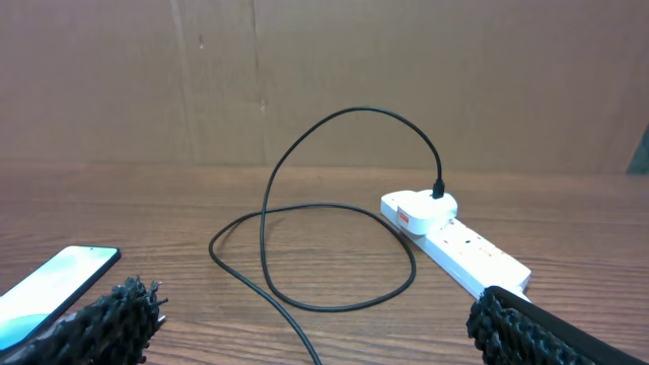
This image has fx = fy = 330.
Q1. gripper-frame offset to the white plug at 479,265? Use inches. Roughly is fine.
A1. 6 to the right, 6 down and 8 forward

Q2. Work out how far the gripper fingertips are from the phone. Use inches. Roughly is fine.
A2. 15

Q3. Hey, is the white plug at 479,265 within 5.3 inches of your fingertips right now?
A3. Nope

